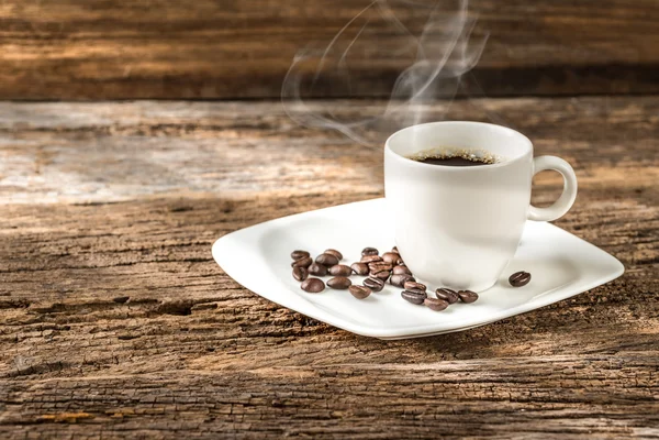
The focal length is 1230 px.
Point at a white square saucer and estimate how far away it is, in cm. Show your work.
Position in the image: (388, 308)
Opposite edges: (213, 255), (618, 275)
Size in the image = sqrt((618 - 213)**2 + (275 - 255)**2) = 405 px
Real size ~ 19.5 cm
Depth = focal length * real size / size in the image = 1230 * 19.5 / 405 = 59.2 cm
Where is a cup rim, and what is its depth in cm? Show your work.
Position in the image: (460, 167)
Opposite edges: (384, 147), (532, 147)
Size in the image = 532 - 384 = 148 px
Real size ~ 6.6 cm
Depth = focal length * real size / size in the image = 1230 * 6.6 / 148 = 54.9 cm
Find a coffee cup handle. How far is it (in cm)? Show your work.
Position in the image: (563, 196)
Opposite edges: (550, 220), (558, 157)
Size in the image = sqrt((558 - 550)**2 + (220 - 157)**2) = 64 px
Real size ~ 3.0 cm
Depth = focal length * real size / size in the image = 1230 * 3.0 / 64 = 57.7 cm
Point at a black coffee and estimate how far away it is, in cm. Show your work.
Position in the image: (456, 160)
Opposite edges: (410, 157), (495, 160)
Size in the image = sqrt((495 - 410)**2 + (160 - 157)**2) = 85 px
Real size ~ 4.2 cm
Depth = focal length * real size / size in the image = 1230 * 4.2 / 85 = 60.8 cm
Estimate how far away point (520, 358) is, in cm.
53.4
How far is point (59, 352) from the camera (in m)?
0.54
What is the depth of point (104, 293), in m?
0.59
